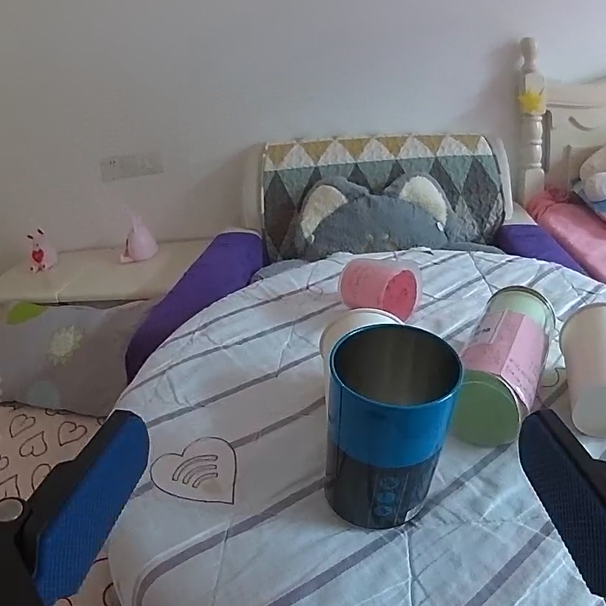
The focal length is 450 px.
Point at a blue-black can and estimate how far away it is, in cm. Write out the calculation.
Location: (395, 378)
Edges: (328, 425), (447, 428)
Apparent span = √((447 - 328)² + (428 - 425)²) = 119 px
True span ≈ 5.7 cm
Distance from the camera = focal length × true span / apparent span = 450 × 5.7 / 119 = 21.6 cm
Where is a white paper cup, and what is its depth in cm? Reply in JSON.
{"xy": [601, 335], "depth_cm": 28.3}
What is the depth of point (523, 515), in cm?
22.3
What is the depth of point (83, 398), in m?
0.93
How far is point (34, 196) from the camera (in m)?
1.44
